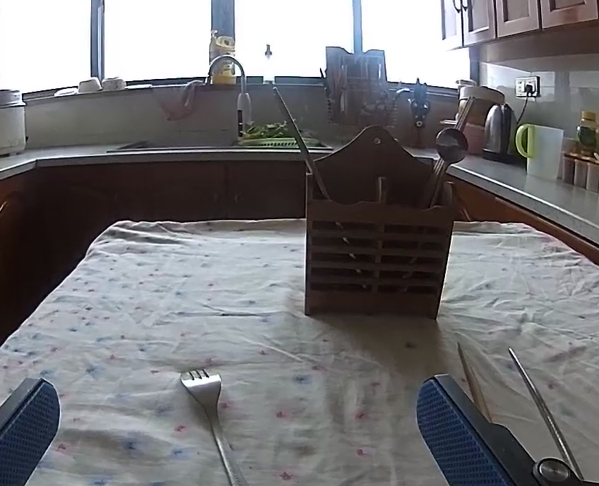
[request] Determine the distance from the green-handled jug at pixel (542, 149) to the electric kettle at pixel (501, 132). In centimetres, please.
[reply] 35.3
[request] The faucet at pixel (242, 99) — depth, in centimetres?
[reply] 176.8
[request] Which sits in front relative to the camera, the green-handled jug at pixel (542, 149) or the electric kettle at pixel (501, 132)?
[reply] green-handled jug
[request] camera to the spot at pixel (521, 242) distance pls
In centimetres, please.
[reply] 69.8
